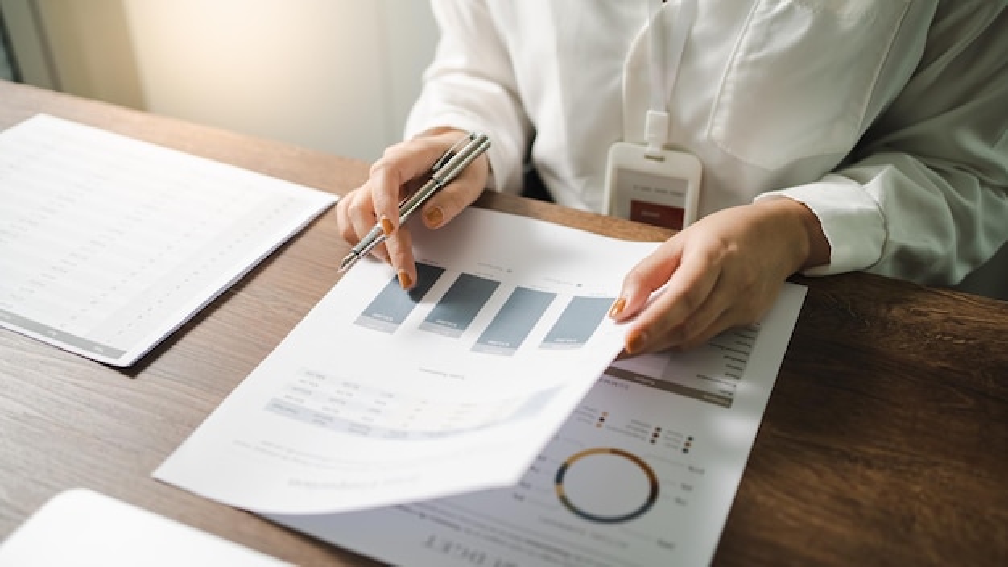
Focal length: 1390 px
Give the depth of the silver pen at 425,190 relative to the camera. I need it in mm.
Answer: 890
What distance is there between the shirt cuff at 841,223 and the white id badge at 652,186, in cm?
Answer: 18.6
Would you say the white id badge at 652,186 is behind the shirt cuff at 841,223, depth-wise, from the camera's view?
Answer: yes
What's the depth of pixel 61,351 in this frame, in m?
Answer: 0.798
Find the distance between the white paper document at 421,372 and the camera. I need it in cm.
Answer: 77.2
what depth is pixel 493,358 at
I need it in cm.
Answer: 77.8
